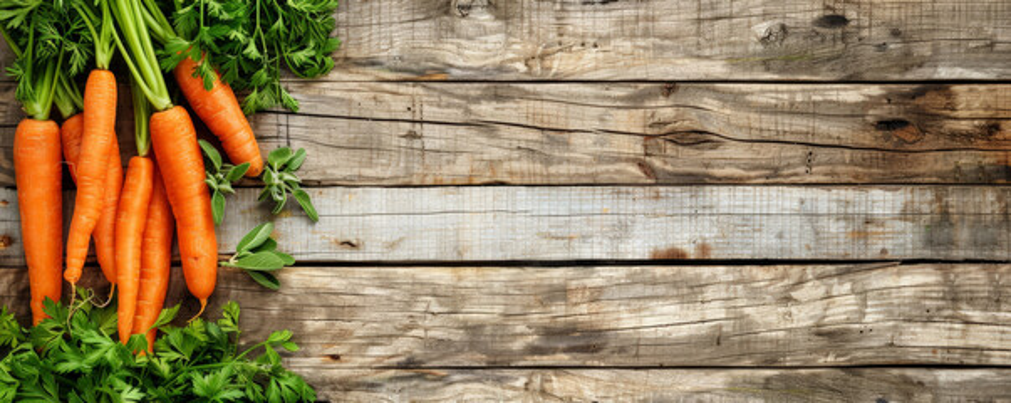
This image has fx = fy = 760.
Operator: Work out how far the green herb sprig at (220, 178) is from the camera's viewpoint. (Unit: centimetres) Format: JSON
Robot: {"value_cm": 59.3}
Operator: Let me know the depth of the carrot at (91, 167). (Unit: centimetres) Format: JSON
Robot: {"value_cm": 57.2}
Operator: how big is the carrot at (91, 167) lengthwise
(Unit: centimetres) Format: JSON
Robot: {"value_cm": 16.2}
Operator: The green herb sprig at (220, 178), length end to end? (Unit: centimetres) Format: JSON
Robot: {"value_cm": 6.4}
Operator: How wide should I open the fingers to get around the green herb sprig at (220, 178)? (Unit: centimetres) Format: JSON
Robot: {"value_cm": 3.3}
